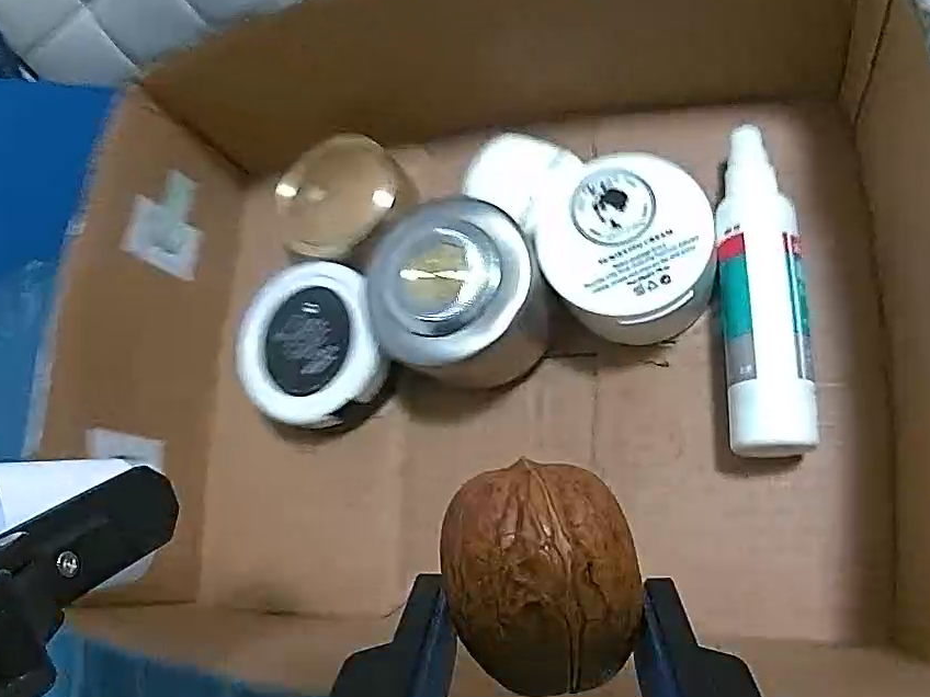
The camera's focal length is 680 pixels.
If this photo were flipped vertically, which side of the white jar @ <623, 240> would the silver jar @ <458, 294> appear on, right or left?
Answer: left
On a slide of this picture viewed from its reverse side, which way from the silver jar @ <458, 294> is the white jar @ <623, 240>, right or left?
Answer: left
